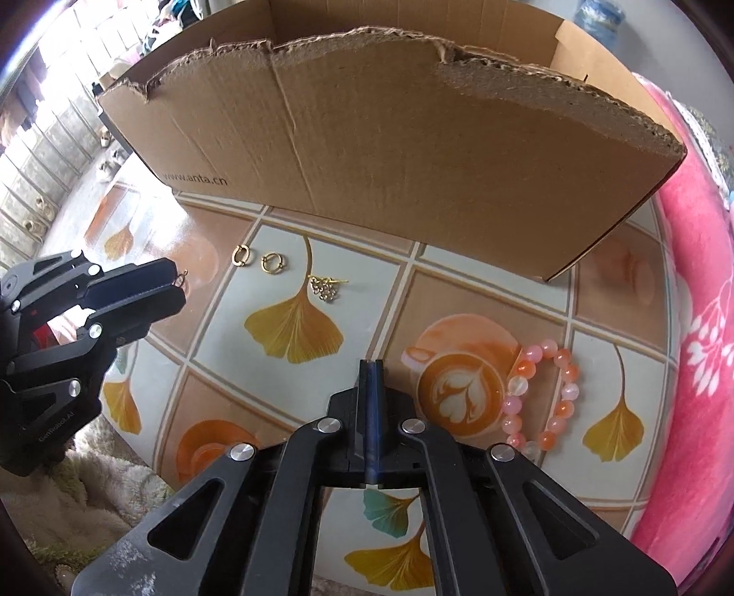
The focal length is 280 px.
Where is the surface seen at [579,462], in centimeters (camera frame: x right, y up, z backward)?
(17.1, -13.5, -16.1)

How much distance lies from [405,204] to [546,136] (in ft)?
0.358

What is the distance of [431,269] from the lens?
22.3 centimetres

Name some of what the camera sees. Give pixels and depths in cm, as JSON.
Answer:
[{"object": "table", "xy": [220, 330], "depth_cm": 21.1}]

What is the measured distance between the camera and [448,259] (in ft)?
0.738

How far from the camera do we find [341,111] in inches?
4.81

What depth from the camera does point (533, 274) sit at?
0.690ft

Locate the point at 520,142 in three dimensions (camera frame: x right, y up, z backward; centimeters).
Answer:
(6.9, 7.5, -10.5)

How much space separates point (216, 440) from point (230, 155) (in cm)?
22.9

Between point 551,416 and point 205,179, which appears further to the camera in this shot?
point 205,179

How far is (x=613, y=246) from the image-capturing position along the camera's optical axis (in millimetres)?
224

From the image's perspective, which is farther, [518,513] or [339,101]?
[339,101]

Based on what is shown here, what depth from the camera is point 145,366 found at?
0.660 feet

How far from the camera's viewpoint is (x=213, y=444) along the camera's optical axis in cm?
18.0

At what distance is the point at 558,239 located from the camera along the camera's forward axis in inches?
6.24

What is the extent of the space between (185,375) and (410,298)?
205 millimetres

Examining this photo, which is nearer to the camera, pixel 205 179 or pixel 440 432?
pixel 440 432

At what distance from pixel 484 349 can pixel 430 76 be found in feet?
0.598
